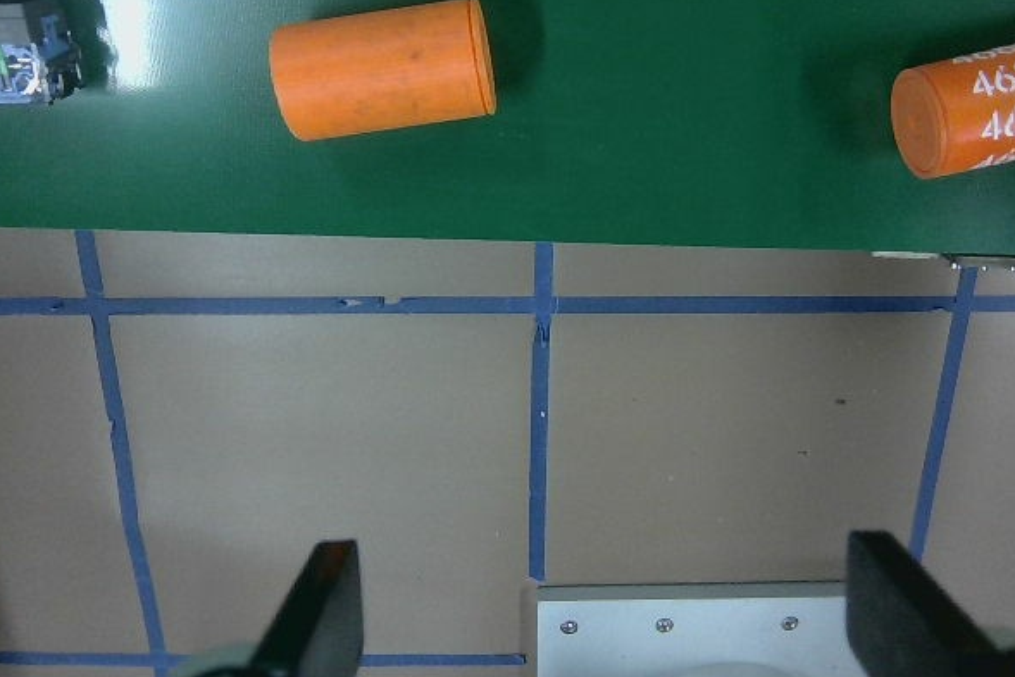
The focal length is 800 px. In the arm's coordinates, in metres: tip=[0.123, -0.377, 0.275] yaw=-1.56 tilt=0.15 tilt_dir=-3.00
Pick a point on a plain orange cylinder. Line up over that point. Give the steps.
Plain orange cylinder: at (410, 66)
Going straight down, the gripper lands at: (551, 240)
Error right in the image ≈ -0.055 m
Error up in the image ≈ 0.095 m
Image right, in the arm's axes = (cos(yaw), sin(yaw)) = (cos(-1.56), sin(-1.56)) = (0.011, -1.000)
Image up, in the arm's axes = (-sin(yaw), cos(yaw)) = (1.000, 0.011)
Move = error right × image right + error up × image up = -0.055 × (0.011, -1.000) + 0.095 × (1.000, 0.011) = (0.094, 0.056) m
New position = tip + move = (0.123, -0.377) + (0.094, 0.056) = (0.217, -0.321) m
Length of the move = √(0.094² + 0.056²) = 0.109 m
Lined up already (within 0.02 m)? 0.109 ≥ 0.02, so no
